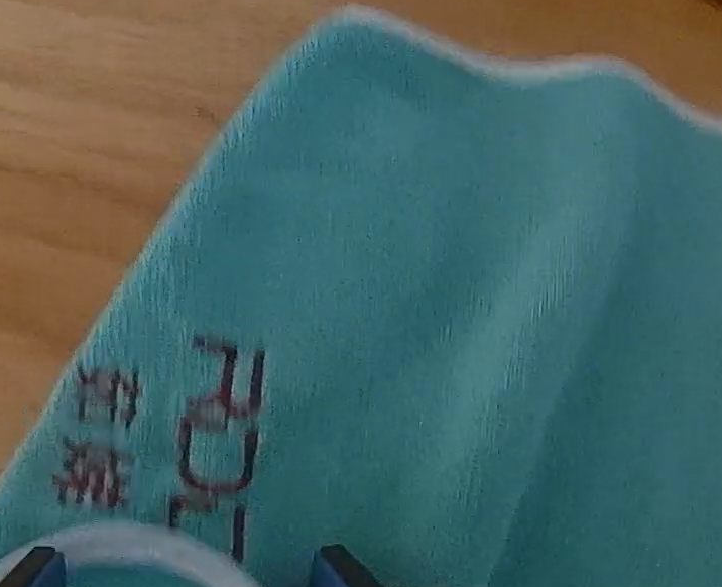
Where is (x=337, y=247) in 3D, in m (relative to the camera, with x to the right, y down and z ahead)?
(-0.006, -0.012, 0.207)

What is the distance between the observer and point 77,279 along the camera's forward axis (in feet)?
0.659

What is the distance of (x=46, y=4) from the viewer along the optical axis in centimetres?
25.0

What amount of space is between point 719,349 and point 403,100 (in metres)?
0.119

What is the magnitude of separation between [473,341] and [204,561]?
88 mm

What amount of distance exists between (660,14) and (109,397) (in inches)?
9.61

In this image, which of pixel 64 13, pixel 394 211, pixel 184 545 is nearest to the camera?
pixel 184 545

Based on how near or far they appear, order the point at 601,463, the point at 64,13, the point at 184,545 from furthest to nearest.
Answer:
the point at 64,13
the point at 601,463
the point at 184,545

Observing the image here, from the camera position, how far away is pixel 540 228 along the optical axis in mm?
216

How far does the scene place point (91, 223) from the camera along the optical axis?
0.209 metres

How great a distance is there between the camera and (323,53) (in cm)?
23.3

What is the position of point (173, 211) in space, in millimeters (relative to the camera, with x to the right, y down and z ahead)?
(-51, -23, 205)

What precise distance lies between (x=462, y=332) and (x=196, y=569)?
9.0cm

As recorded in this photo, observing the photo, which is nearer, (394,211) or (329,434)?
(329,434)

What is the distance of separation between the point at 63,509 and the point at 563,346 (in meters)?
0.135

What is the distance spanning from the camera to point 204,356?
188mm

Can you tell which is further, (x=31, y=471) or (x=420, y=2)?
(x=420, y=2)

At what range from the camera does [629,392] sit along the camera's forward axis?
0.645ft

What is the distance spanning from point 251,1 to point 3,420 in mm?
164

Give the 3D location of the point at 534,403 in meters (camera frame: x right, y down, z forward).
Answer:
(0.045, 0.027, 0.192)

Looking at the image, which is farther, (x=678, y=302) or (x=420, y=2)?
(x=420, y=2)

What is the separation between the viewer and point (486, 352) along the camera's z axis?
19.8 cm

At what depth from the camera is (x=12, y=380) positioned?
0.187 m
